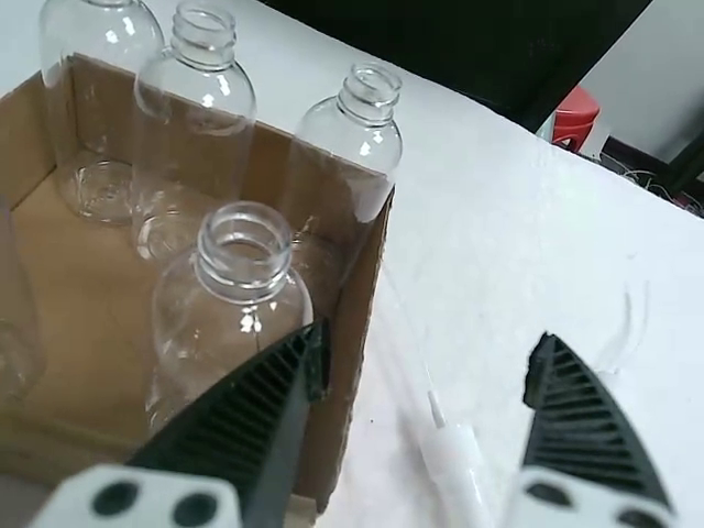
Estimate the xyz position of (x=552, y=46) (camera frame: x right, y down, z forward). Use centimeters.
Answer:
(18.7, -21.4, 48.9)

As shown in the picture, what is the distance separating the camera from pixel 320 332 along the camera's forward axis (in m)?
0.129

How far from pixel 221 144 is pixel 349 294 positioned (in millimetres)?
81

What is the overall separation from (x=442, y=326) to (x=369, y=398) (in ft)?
0.198

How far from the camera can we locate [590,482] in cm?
7.7

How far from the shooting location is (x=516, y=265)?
30.2cm

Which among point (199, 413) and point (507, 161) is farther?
point (507, 161)

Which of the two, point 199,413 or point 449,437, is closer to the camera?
point 199,413

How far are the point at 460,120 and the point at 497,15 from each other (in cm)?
16.6

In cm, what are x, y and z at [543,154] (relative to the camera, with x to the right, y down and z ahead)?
(14.4, -8.7, 39.4)

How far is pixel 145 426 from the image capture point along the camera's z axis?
0.180 metres

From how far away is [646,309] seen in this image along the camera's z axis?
31.7 centimetres

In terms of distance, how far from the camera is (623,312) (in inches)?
12.11

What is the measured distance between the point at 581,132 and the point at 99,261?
4.265 feet

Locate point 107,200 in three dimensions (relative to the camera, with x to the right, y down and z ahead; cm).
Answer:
(-11.7, -2.9, 22.8)

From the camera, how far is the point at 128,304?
0.206 m

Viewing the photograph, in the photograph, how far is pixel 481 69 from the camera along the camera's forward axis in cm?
53.2

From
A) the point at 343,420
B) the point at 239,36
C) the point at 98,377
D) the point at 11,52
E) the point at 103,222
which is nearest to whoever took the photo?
the point at 343,420

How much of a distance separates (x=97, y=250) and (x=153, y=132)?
0.073 m

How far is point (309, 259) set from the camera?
0.217 m

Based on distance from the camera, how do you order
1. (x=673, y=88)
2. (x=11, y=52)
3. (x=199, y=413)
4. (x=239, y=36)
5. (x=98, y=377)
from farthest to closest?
(x=673, y=88) > (x=239, y=36) > (x=11, y=52) > (x=98, y=377) > (x=199, y=413)

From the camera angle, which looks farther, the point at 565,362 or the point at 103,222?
the point at 103,222
